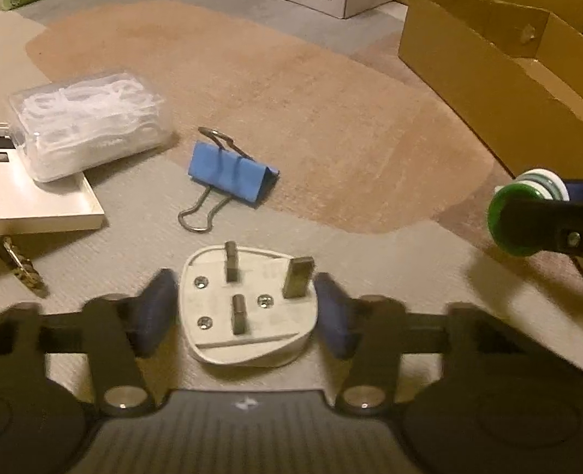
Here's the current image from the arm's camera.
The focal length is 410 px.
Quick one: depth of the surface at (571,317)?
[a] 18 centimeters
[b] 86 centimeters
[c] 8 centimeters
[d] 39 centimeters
a
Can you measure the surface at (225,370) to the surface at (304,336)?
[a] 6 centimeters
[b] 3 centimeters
b
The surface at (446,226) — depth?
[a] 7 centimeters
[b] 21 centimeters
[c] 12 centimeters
b
